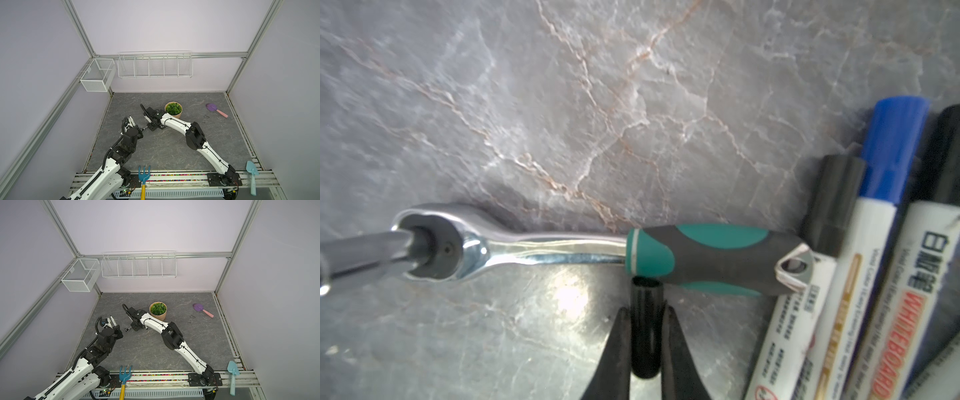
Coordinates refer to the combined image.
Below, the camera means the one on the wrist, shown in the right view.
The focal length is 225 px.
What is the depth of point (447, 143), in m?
0.09
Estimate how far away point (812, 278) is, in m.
0.08
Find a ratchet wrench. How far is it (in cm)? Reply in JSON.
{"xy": [701, 256], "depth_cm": 7.8}
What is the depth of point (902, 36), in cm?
8.5
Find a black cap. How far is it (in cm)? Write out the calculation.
Pixel: (645, 297)
Opposite edges: (644, 379), (649, 277)
Apparent size = √((649 - 644)² + (379 - 277)²) = 102 px
Physical size ≈ 3.8 cm
Distance = focal length × physical size / apparent size = 225 × 3.8 / 102 = 8.4 cm
